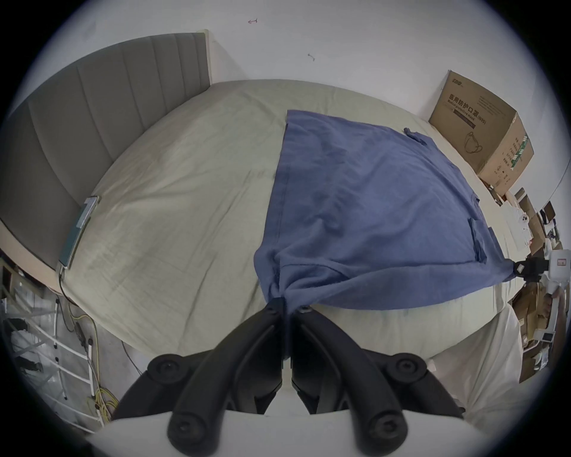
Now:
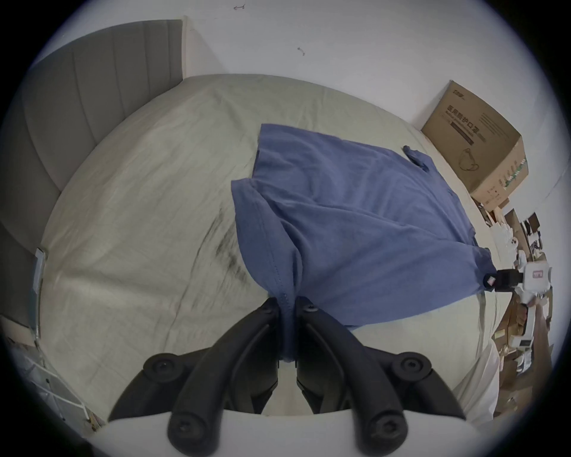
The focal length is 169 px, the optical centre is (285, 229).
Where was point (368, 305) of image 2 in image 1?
[370, 210]
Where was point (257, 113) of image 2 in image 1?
[281, 106]
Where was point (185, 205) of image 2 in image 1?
[238, 154]
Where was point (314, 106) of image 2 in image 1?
[325, 101]
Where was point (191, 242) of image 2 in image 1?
[244, 170]
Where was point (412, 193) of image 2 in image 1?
[407, 156]
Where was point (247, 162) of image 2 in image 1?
[279, 134]
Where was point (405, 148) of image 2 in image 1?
[405, 129]
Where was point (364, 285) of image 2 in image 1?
[365, 197]
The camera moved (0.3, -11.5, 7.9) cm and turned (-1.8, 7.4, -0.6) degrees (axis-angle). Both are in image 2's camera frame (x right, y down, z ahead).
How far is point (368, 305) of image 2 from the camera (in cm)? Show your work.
In image 1: (370, 210)
Lens distortion: too large to triangulate
Depth ≈ 15.6 cm
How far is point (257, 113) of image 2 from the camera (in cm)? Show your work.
In image 1: (281, 106)
Lens distortion: too large to triangulate
Depth ≈ 32.4 cm
